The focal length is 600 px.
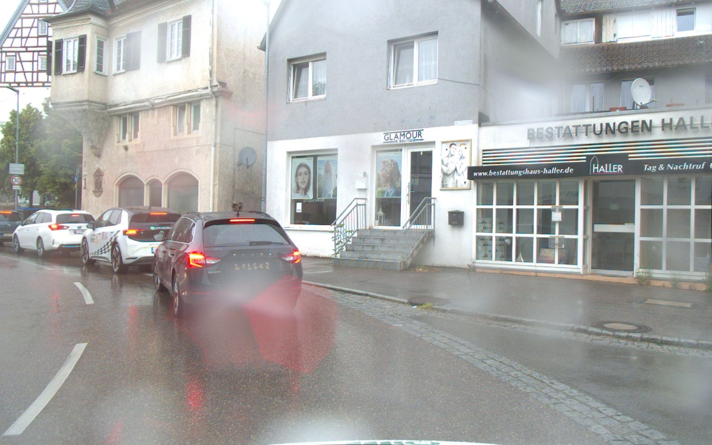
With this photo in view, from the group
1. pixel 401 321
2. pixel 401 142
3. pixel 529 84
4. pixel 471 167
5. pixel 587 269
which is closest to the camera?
pixel 401 321

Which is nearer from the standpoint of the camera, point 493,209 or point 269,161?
point 493,209

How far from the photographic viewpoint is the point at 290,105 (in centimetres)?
1959

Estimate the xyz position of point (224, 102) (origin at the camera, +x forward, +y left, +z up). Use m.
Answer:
(21.88, 5.03, 4.06)

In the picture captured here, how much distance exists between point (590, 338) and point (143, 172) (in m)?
21.0

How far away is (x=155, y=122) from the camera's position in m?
24.2

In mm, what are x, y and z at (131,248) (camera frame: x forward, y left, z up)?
(13917, 5366, -660)

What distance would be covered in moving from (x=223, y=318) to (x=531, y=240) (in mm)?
9366

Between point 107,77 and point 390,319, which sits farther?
point 107,77

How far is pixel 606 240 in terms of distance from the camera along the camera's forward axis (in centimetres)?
1852

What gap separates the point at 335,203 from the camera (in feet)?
60.5

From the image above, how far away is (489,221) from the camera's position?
15.6 m

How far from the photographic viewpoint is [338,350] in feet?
58.5

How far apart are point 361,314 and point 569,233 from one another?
23.1 feet

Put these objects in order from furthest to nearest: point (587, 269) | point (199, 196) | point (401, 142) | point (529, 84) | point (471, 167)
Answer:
point (199, 196), point (529, 84), point (401, 142), point (471, 167), point (587, 269)

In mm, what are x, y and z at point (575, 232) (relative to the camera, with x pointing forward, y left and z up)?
(14726, -5265, -311)

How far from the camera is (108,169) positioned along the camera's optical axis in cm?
2636

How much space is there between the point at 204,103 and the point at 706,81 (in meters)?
18.7

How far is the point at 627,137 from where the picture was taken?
1377 centimetres

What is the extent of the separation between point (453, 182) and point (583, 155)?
3342 mm

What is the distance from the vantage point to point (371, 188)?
1769cm

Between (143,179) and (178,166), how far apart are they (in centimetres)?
250

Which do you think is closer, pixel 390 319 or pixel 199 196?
pixel 390 319
